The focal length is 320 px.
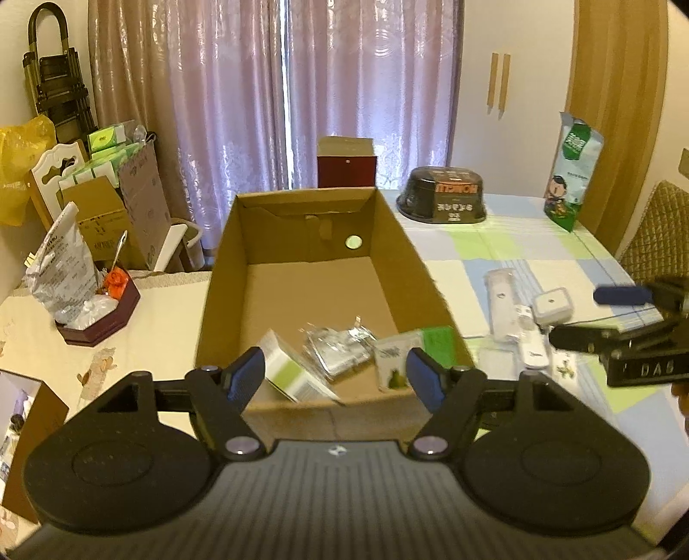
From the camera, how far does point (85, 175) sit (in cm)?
75.0

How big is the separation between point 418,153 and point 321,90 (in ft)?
1.912

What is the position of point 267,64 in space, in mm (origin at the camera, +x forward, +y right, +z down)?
(1204, -316, -953)

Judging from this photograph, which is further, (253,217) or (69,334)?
(69,334)

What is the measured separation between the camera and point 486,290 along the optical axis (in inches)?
19.01

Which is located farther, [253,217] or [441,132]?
[441,132]

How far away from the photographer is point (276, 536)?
0.122 ft

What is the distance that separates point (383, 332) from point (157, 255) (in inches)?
39.96

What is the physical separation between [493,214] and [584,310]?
0.324m

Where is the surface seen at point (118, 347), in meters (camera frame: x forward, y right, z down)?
(0.696, -0.581, 0.193)

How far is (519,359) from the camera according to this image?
0.372 meters

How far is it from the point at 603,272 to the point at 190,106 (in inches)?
66.52

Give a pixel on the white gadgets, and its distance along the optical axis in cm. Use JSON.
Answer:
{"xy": [523, 319], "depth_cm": 41.2}

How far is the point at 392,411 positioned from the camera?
218 mm

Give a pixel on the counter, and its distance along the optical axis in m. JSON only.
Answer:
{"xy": [474, 259], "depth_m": 0.546}

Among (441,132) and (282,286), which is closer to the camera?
(282,286)

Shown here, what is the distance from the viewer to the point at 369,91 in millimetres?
1347

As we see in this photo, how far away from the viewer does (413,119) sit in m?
1.411

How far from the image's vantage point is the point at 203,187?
155.8 cm
